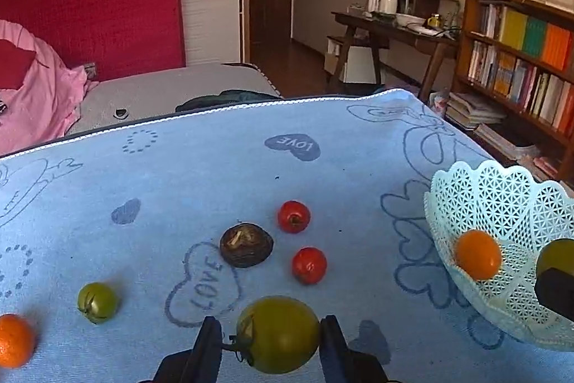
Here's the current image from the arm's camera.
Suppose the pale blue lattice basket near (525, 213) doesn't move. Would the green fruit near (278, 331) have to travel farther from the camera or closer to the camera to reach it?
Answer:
Farther
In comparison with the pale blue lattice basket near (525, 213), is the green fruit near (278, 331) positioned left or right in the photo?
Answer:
Left
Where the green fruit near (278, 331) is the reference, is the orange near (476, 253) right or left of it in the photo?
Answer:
Right
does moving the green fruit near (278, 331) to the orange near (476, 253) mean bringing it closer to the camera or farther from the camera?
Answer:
Farther
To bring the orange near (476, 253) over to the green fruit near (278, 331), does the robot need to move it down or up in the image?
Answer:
Down
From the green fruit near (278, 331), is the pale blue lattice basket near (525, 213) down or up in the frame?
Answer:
Up
